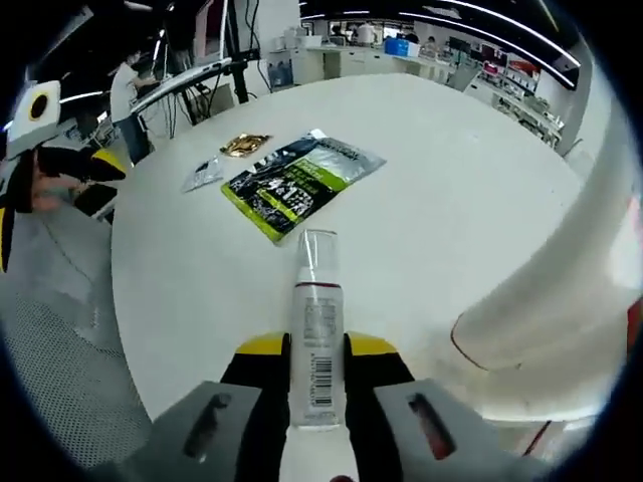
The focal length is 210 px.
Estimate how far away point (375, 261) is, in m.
0.153
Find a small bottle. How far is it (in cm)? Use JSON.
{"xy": [317, 399], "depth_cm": 8.1}
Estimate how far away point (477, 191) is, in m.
0.196
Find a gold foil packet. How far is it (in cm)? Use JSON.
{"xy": [244, 145], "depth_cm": 27.8}
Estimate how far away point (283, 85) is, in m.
2.970
